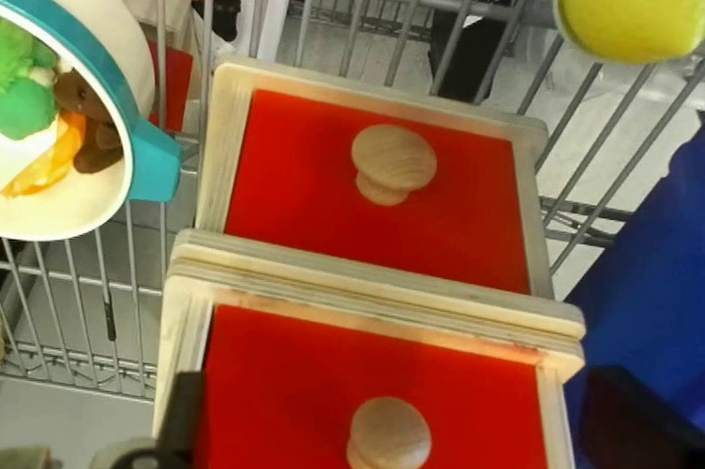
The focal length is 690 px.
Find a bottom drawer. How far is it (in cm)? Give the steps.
Position in the image: (368, 229)
Endpoints: (206, 140), (539, 208)
Apparent span = sqrt((539 - 206)^2 + (208 - 140)^2) = 340 px
Physical span: about 13.6 cm
Distance from the camera = focal length * physical span / apparent span = 690 * 13.6 / 340 = 27.6 cm
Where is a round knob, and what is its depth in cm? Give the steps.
Position in the image: (390, 436)
Endpoints: (348, 433), (431, 451)
Apparent span = sqrt((431 - 348)^2 + (451 - 433)^2) = 85 px
Physical span: about 2.4 cm
Distance from the camera = focal length * physical span / apparent span = 690 * 2.4 / 85 = 19.5 cm
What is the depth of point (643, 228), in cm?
31.8
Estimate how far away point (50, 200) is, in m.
0.312
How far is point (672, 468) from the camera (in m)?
0.127
